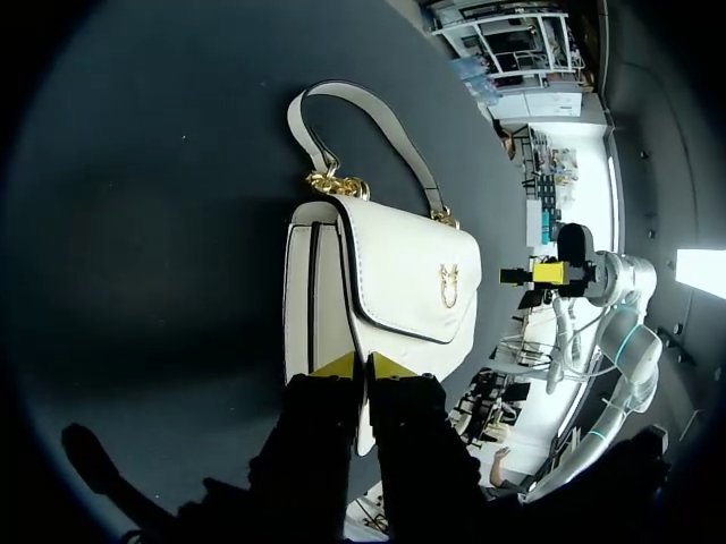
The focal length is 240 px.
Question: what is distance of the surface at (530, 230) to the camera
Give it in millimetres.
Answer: Approx. 1278 millimetres

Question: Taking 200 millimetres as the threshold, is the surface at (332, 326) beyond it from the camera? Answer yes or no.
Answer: No

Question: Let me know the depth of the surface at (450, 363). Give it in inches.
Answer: Approx. 7.9 inches

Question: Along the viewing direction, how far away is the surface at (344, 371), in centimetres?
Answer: Approx. 9.5 centimetres

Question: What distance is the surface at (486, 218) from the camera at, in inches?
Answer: Approx. 17.1 inches

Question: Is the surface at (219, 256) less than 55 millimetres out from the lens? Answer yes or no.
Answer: No

